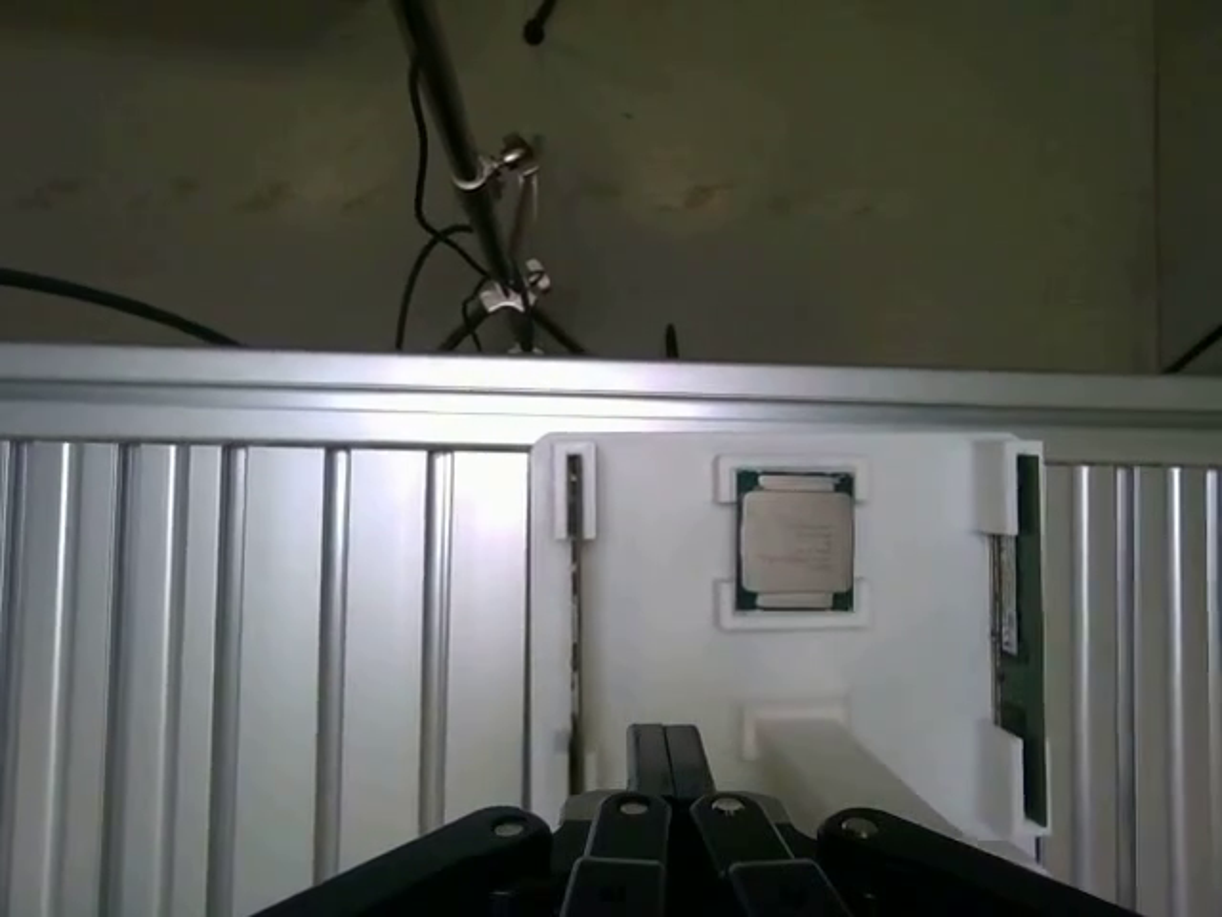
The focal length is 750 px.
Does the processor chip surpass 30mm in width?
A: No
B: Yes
B
